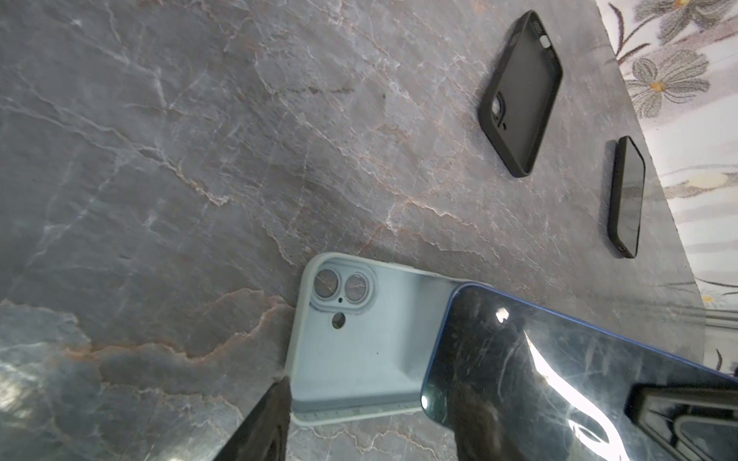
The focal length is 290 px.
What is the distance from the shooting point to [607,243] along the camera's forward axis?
356 mm

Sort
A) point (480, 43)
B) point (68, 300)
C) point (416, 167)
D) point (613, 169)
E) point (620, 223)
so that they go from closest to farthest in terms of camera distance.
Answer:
1. point (68, 300)
2. point (416, 167)
3. point (480, 43)
4. point (620, 223)
5. point (613, 169)

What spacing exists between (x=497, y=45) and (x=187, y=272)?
11.16 inches

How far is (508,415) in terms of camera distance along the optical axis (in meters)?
0.136

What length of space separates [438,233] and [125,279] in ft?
0.541

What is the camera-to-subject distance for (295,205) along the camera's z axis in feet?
0.471

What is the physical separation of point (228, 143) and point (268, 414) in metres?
0.104

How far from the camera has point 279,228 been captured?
0.139 metres

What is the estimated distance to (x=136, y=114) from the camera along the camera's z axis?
0.368 ft

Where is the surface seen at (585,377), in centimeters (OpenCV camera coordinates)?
(10.2, 6.5, 13.4)

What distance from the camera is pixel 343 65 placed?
0.539 ft

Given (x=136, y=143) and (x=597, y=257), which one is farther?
(x=597, y=257)

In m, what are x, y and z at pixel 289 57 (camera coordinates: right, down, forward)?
(-0.040, -0.083, 0.147)

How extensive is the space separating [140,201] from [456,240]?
17.8 centimetres

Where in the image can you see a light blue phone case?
[361, 356]

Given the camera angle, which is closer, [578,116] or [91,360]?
[91,360]

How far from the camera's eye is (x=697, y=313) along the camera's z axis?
60.5 centimetres

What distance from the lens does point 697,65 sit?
1.373 ft
